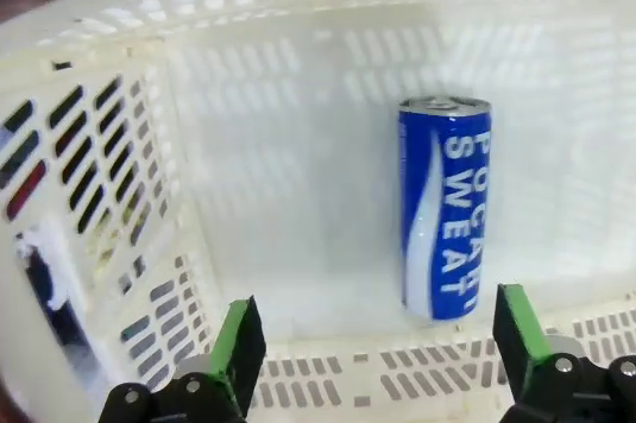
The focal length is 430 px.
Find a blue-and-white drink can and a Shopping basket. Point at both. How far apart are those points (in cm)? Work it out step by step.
Blue-and-white drink can: pixel (446, 208), depth ≈ 23.7 cm
Shopping basket: pixel (270, 111), depth ≈ 26.0 cm
Offset across the image ≈ 11.9 cm
Depth offset = 26.0 − 23.7 = 2.3 cm
Total distance = √(offset across the image² + depth offset²) = √(11.9² + 2.3²) = 12.1 cm
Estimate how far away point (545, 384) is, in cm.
8.8
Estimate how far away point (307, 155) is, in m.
0.271
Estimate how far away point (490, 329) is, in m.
0.312
